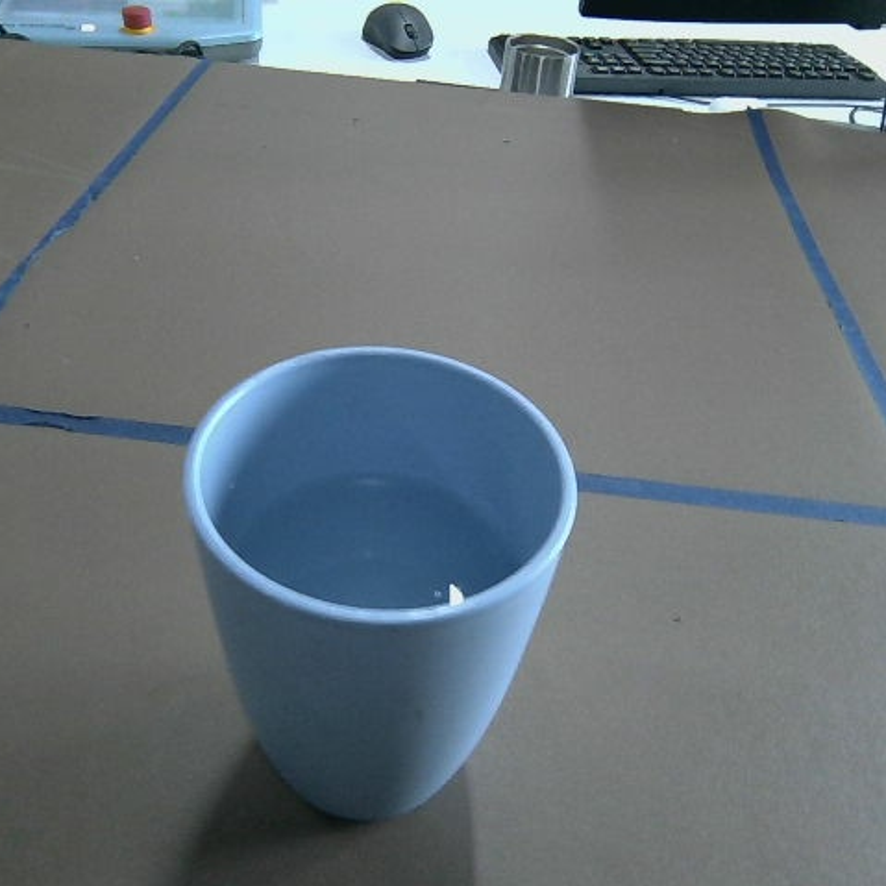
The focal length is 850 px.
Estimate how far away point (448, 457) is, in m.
0.212
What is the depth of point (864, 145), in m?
0.597
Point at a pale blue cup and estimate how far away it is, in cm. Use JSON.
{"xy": [380, 494], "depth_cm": 22.4}
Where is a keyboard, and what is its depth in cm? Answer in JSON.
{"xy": [761, 69], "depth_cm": 95.7}
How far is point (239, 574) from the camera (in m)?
0.150
